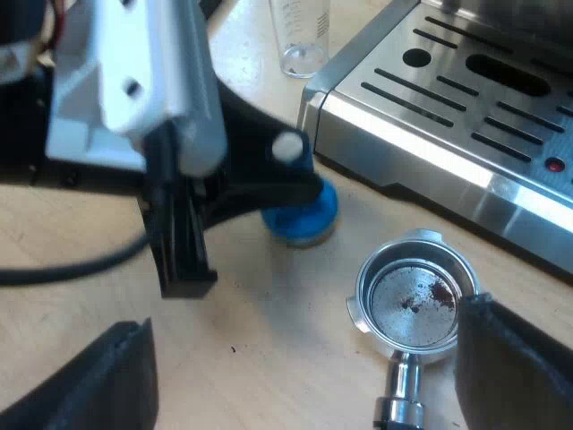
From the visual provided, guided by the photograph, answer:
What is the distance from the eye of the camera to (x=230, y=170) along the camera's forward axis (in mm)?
258

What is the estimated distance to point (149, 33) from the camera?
0.601 feet

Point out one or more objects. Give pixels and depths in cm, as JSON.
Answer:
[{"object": "holder", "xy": [414, 299], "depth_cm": 28.5}]

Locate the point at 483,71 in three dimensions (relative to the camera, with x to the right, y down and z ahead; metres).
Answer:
(0.124, -0.101, 0.362)

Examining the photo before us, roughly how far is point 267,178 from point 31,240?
0.197m

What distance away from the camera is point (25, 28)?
19.5 centimetres

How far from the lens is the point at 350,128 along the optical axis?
1.141ft

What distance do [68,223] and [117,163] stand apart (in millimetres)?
168

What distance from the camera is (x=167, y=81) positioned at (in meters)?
0.180

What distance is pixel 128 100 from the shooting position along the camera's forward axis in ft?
0.592

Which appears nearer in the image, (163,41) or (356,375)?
(163,41)

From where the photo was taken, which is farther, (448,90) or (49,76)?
(448,90)

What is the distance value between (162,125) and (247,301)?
0.182 m

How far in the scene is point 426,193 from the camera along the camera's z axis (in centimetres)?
33.9

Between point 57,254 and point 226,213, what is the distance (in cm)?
15.1

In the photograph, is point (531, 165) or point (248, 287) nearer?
point (531, 165)

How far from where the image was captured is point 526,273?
337mm

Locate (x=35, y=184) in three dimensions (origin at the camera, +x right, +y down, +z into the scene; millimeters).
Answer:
(-110, -17, 235)
